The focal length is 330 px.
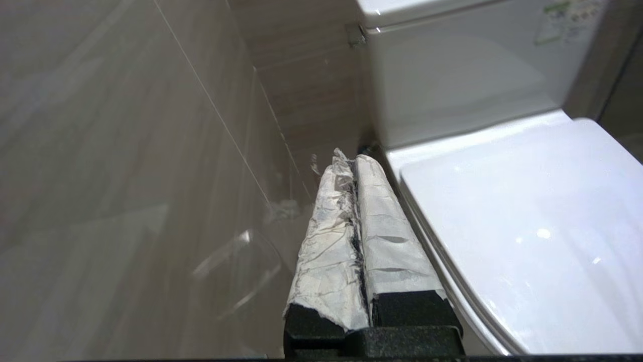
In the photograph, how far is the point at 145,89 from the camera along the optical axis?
0.344 metres
